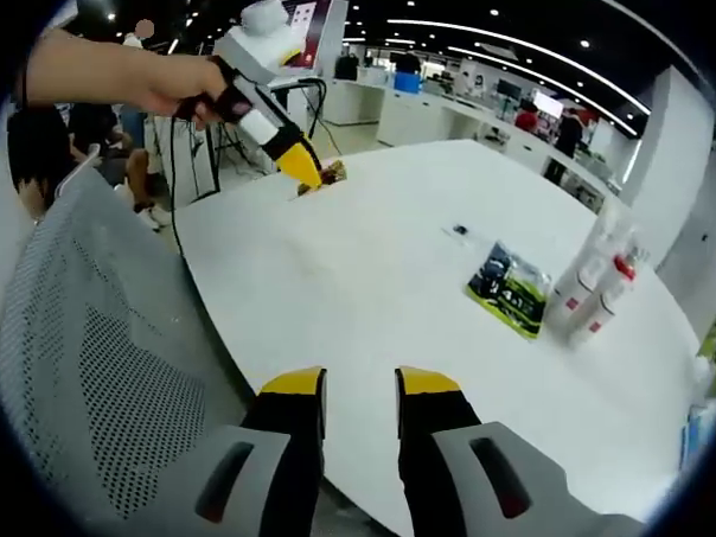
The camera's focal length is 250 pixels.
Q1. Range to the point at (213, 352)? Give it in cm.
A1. 20.1 cm.

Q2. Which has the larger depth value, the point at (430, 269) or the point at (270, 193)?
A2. The point at (270, 193).

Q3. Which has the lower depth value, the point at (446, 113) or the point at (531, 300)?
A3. The point at (531, 300).

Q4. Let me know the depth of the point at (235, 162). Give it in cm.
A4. 203.5 cm.

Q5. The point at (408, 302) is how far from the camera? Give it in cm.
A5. 27.6 cm.

